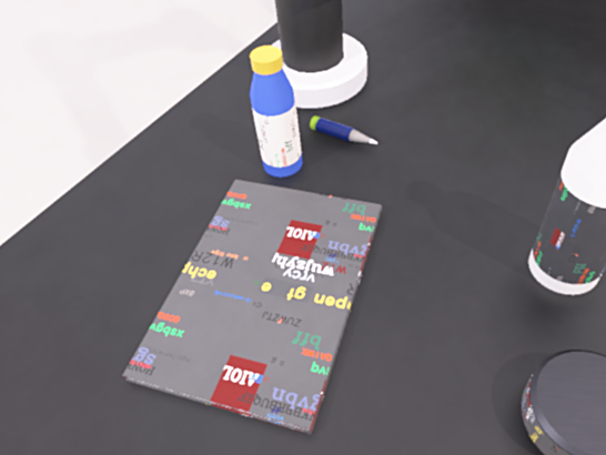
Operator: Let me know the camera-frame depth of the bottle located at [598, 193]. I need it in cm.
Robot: 38.1 cm
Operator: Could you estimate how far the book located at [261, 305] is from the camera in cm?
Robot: 48.0 cm
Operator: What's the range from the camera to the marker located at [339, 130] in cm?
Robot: 62.5 cm
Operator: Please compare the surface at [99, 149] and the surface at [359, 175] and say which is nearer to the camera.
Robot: the surface at [359, 175]
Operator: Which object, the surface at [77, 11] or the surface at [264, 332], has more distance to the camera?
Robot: the surface at [77, 11]
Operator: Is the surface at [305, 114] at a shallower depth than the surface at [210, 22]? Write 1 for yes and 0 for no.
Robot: 1
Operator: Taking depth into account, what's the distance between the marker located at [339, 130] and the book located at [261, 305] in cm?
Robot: 24.7 cm
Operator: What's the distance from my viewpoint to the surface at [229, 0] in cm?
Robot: 246.8 cm
